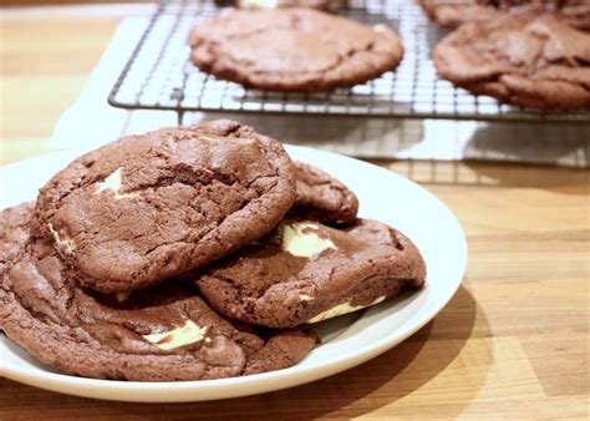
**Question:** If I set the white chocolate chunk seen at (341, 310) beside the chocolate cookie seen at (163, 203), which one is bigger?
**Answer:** The chocolate cookie is the larger one.

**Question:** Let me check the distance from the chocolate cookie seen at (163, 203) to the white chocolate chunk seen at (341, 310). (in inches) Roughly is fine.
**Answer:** Close to 3 in.

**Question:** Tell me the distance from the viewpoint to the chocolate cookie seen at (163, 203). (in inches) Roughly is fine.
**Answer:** I'd say 18 in.

